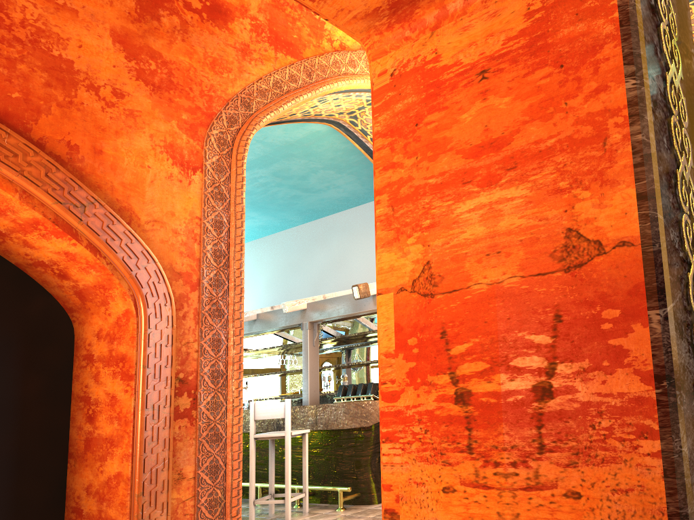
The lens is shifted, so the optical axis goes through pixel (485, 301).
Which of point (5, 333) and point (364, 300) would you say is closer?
point (5, 333)

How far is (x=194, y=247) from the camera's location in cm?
386

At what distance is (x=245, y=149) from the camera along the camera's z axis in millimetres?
4191

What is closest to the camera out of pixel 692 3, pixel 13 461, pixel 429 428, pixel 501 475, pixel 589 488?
pixel 589 488

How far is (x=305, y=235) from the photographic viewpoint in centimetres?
1026

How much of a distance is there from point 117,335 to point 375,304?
3.59 meters

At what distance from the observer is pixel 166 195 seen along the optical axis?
12.3 feet

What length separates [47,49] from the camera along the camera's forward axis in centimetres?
328

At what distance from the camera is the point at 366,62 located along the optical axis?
5.41 meters

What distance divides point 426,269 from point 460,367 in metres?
0.40

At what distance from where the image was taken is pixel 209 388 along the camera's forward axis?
3796 millimetres

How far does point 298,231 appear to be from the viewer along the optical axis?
1038 cm

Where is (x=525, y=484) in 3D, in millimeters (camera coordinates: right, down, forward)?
(134, 576, 1815)

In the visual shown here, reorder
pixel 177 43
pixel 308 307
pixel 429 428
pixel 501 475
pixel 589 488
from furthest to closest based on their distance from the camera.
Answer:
pixel 308 307 > pixel 177 43 > pixel 429 428 > pixel 501 475 > pixel 589 488

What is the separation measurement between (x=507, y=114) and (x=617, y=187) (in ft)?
1.67

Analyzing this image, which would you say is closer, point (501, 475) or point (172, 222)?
point (501, 475)

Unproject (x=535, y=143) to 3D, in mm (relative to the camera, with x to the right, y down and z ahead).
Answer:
(154, -524, 1921)

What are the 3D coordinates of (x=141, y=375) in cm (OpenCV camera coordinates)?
(-205, 44, 345)

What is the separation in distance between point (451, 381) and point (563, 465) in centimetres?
50

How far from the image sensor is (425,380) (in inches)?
81.8

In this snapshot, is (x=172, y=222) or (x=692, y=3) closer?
(x=172, y=222)

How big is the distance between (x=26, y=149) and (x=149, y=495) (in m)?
2.05

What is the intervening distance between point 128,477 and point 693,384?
3.23 m
